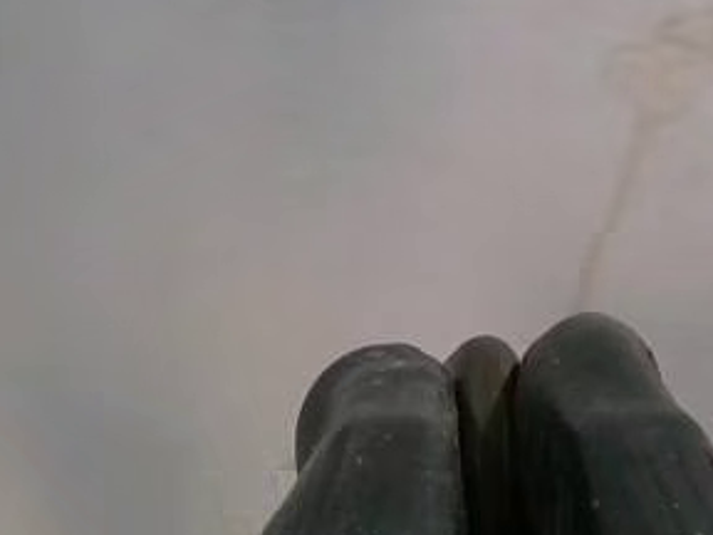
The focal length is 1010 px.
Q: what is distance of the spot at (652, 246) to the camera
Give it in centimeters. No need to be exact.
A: 58 cm
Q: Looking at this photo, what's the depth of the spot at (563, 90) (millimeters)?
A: 545 mm
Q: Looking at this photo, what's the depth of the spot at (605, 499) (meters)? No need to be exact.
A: 0.06 m
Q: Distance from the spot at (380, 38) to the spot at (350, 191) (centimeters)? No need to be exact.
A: 9 cm
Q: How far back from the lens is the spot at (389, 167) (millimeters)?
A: 565 mm
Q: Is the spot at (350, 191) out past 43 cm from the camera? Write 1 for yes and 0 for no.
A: 1
